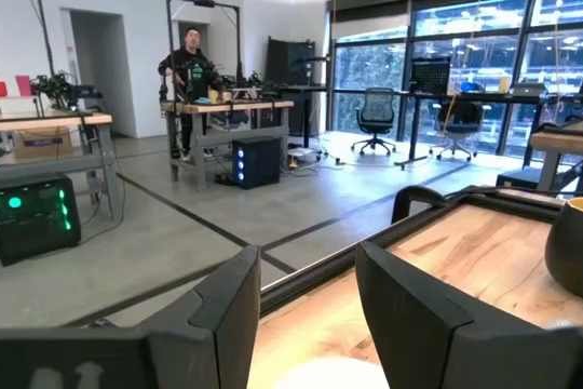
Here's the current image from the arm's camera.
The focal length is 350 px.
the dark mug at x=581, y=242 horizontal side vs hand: right
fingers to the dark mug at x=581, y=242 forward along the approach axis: 26 centimeters
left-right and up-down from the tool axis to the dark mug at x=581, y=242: right by 34 centimeters, down by 13 centimeters
